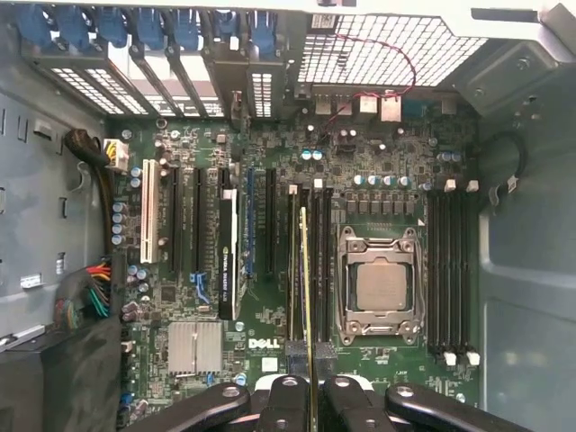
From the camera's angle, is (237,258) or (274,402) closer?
(274,402)

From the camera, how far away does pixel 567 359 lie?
0.22 m

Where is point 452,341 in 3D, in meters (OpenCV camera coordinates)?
(0.145, 0.105, 0.309)

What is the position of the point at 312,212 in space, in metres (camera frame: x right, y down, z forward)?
(0.023, -0.007, 0.310)

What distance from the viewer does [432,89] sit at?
0.29 m

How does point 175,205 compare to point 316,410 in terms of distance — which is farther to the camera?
point 175,205

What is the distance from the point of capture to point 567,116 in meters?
0.22

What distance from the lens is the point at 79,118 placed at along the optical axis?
0.860ft

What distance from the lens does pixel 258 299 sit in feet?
1.01

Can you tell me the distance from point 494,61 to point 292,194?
0.17 meters

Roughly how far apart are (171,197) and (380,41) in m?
0.20

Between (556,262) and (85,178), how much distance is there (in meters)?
0.34

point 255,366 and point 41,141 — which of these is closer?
point 41,141

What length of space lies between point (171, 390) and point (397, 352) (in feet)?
0.65

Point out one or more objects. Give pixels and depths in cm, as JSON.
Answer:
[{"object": "motherboard", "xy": [269, 152], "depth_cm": 31.3}, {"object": "CPU socket", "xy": [378, 286], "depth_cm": 30.6}]

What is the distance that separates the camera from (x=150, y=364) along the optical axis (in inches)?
11.90

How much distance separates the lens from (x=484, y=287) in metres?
0.31

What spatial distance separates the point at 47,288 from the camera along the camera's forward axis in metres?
0.23
